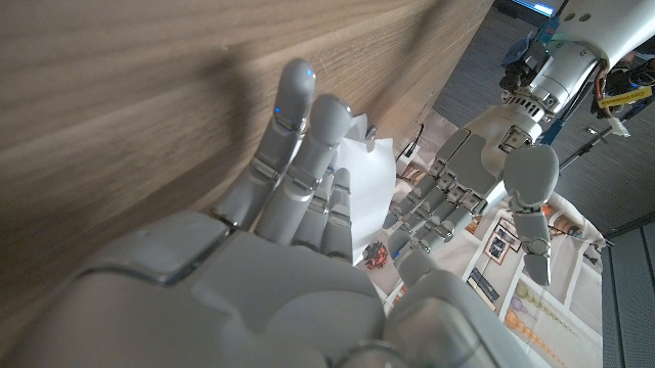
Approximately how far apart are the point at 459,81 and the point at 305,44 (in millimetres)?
2140

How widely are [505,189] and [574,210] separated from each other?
1.04m

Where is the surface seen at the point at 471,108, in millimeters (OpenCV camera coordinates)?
(1157, -639, 1889)

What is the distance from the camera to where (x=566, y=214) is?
0.93 meters

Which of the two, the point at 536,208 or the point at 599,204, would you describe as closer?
the point at 536,208

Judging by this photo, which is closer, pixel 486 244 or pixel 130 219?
pixel 130 219

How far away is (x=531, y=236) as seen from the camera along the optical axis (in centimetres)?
20.7

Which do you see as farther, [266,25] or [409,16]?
[409,16]

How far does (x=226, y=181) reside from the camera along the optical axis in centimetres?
13.4

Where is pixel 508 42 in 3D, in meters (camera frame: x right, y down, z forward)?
(1.212, -0.952, 1.566)

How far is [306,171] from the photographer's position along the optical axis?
0.305 feet

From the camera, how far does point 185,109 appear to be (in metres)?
0.09

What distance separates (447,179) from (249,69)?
263mm

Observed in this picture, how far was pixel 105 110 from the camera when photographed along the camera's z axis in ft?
0.23

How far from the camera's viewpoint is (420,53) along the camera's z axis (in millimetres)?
327

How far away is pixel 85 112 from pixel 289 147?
6.2 centimetres

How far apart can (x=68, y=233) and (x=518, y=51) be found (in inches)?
13.64

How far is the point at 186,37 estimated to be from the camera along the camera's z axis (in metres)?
0.08

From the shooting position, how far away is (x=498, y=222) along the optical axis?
91.6cm

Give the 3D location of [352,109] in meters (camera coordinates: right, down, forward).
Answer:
(0.021, -0.078, 0.233)

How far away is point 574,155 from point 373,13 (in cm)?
223.1

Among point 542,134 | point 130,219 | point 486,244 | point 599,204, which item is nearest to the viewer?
point 130,219

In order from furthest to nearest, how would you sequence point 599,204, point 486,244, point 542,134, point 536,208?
1. point 599,204
2. point 486,244
3. point 542,134
4. point 536,208
